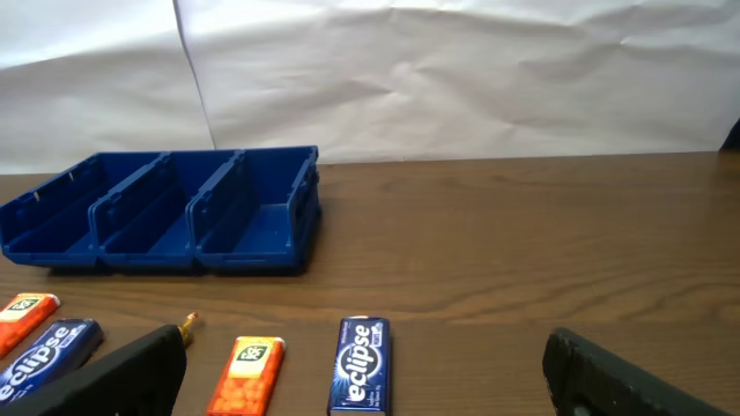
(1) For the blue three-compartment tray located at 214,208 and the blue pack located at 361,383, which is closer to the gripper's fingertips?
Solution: blue pack
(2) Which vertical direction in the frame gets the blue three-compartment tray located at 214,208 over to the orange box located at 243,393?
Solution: down
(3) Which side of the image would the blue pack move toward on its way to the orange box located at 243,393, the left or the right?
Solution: left
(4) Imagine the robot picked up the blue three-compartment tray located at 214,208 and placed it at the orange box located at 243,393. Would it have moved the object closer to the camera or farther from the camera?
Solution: closer
